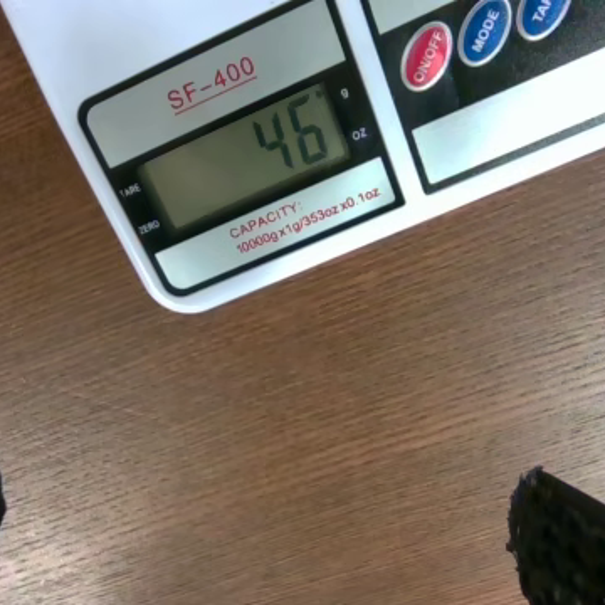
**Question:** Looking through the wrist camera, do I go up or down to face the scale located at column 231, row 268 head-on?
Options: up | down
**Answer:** up

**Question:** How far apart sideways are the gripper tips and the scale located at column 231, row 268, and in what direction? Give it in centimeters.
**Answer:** Left 0.9 centimeters

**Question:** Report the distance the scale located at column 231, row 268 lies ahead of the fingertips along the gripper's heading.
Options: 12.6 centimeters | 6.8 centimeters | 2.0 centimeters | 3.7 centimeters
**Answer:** 6.8 centimeters

